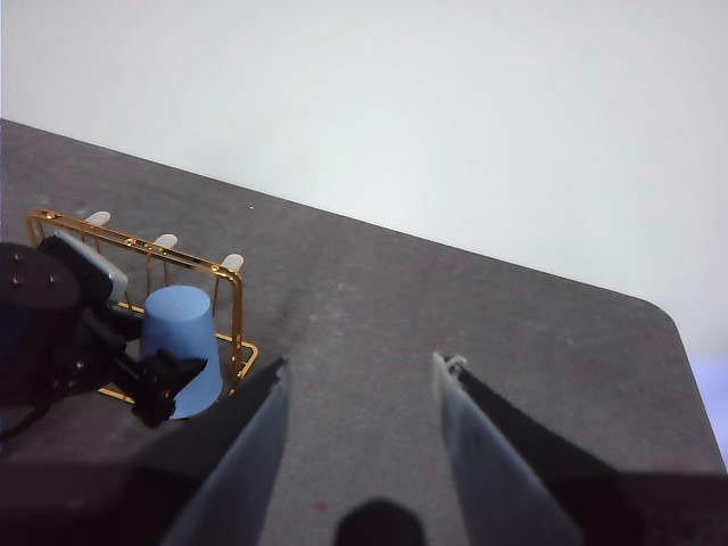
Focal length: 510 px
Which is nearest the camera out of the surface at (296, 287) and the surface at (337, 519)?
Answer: The surface at (337, 519).
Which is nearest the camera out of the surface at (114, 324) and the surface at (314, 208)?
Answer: The surface at (114, 324).
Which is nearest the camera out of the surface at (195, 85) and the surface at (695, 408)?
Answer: The surface at (695, 408).
